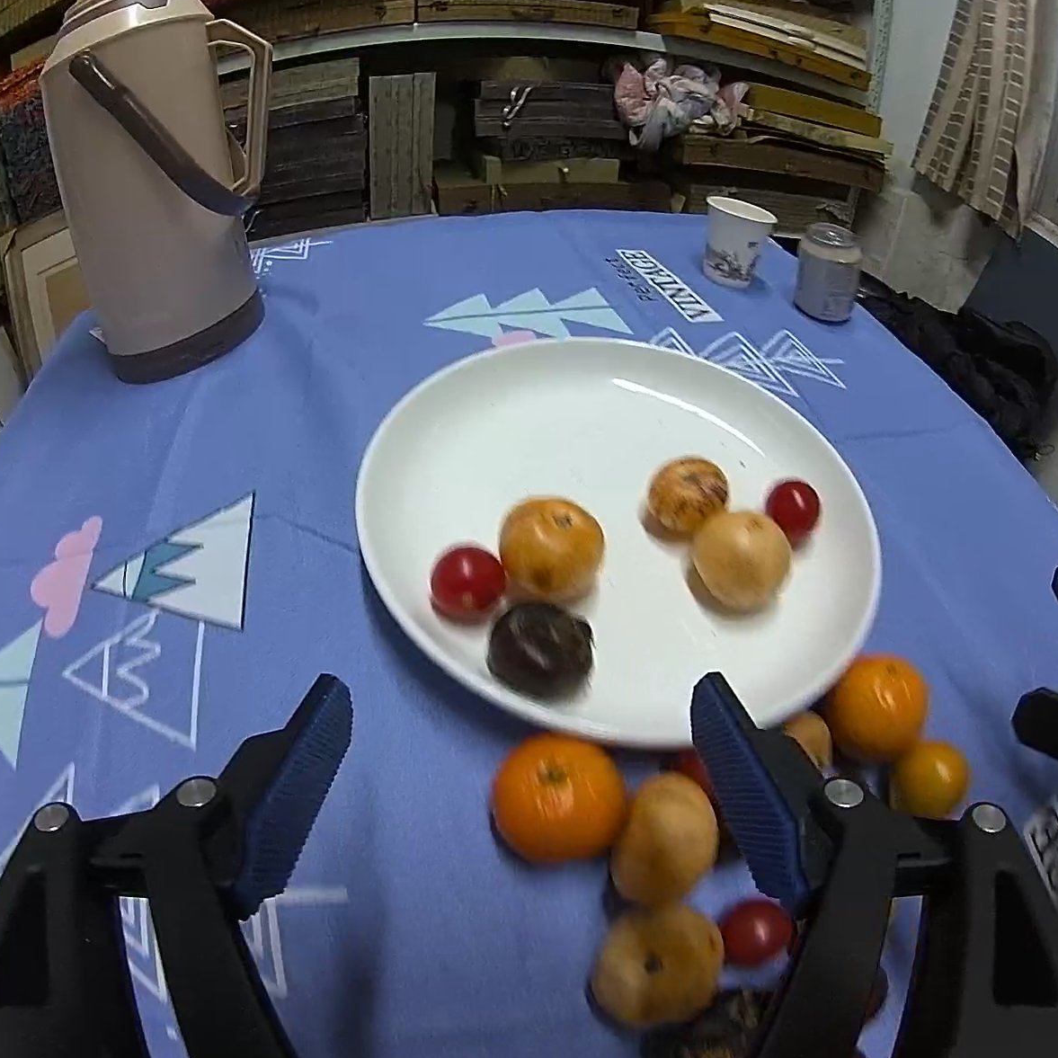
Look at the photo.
What's the distance to the cup from the camera position (cm)? Tell me briefly.

That's 44.8 cm.

How far is the tan fruit seen at (667, 843) located from the white plate seen at (573, 417) (cm)? Tell me briefly.

That's roughly 24.5 cm.

5 cm of clearance, enough for the red tomato seen at (467, 579)?

Yes

Which of these two is further from the camera: the white plate, the tan fruit seen at (667, 843)? Tell me briefly.

I think the white plate.

